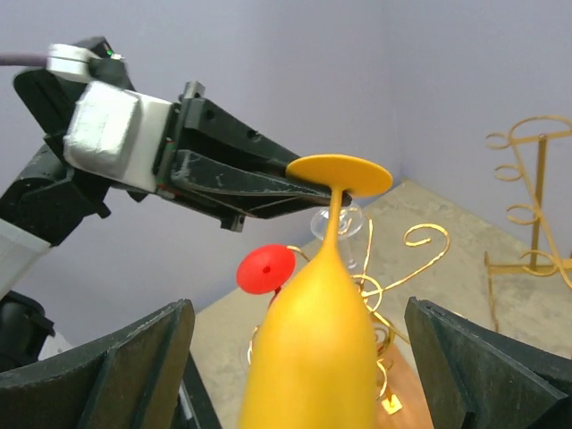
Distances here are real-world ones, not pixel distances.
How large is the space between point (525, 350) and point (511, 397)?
2.1 centimetres

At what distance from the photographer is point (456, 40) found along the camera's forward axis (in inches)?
27.55

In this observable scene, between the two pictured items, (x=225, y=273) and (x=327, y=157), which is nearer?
(x=327, y=157)

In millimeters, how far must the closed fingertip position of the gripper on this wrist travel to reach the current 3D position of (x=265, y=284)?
313

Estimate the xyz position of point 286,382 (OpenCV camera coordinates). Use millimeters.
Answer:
(0, 89, 204)

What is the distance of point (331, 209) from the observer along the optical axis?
0.889ft

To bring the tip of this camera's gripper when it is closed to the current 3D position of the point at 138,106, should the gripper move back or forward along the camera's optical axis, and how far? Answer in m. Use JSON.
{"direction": "forward", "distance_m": 0.075}

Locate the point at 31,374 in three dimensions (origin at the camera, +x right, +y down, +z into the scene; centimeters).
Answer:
(-4.7, 3.0, 7.4)

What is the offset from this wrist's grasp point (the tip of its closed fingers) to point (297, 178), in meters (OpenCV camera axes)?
(0.002, -0.054, 0.129)

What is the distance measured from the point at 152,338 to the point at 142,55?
0.67 metres

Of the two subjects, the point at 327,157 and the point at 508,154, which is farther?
the point at 508,154

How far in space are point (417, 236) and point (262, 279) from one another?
545mm

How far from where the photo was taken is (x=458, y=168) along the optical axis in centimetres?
86.0

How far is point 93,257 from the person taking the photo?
77.1cm

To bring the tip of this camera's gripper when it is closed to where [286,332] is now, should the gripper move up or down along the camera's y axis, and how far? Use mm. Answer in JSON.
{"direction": "down", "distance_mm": 37}

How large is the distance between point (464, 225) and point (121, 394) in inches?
35.59

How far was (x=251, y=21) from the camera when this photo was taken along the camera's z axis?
71.3cm

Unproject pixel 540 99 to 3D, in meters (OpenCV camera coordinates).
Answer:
(0.416, -0.188, 0.612)

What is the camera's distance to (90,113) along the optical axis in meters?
0.21

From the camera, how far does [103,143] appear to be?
0.21 m

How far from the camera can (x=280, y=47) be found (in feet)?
2.49

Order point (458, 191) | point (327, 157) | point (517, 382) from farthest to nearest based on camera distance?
point (458, 191)
point (327, 157)
point (517, 382)

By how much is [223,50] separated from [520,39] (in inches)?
19.64

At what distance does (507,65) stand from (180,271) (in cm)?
75.4

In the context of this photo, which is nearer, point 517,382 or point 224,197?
point 517,382

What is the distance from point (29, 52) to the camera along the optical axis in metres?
0.59

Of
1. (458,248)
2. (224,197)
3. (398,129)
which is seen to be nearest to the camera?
(224,197)
